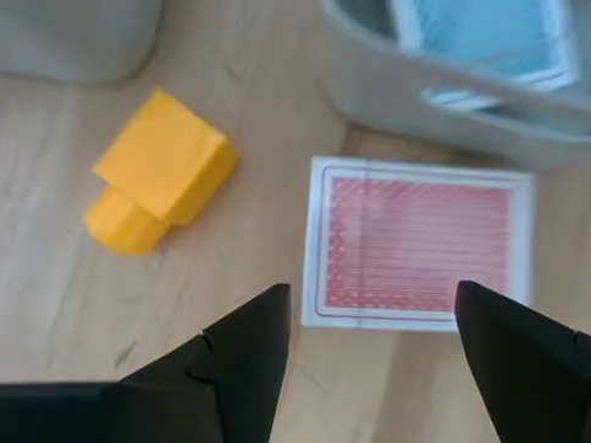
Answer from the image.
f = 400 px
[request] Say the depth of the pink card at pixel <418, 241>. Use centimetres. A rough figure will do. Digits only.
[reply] 15
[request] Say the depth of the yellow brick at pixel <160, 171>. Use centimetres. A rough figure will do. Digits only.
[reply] 14
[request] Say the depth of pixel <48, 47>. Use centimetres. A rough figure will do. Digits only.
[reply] 13
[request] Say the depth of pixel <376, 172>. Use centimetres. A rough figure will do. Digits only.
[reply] 16
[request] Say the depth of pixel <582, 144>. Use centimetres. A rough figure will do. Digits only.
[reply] 12
